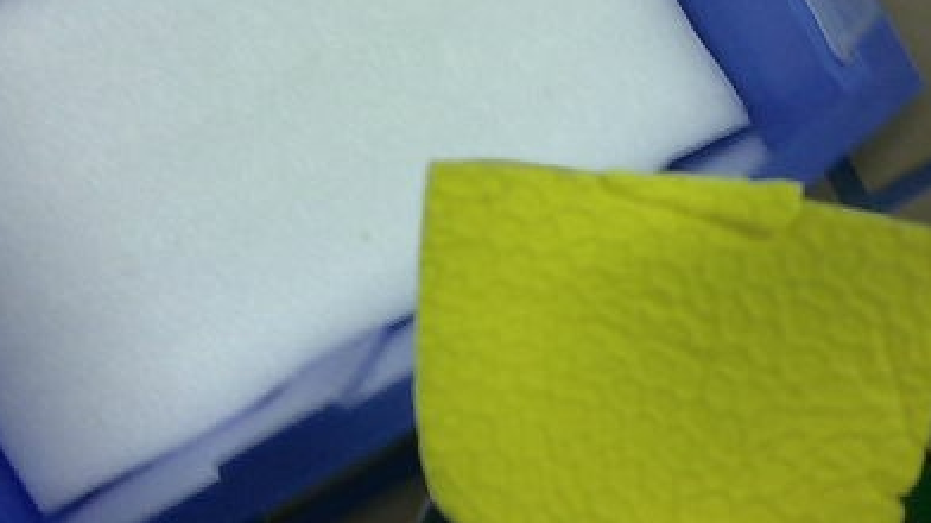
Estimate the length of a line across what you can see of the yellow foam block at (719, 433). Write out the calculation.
Actual size ≈ 5.8 cm
Opposite edges: (418, 413), (925, 448)
Apparent size = √((925 - 418)² + (448 - 413)²) = 508 px
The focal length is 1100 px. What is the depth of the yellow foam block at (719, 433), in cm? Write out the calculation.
Distance = focal length · actual size / apparent size = 1100 · 5.8 / 508 = 12.6 cm
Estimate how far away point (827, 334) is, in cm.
12.5
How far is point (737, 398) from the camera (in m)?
0.12
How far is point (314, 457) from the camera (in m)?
0.24
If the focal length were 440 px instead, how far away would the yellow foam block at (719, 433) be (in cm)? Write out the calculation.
Distance = focal length · actual size / apparent size = 440 · 5.8 / 508 = 5.0 cm
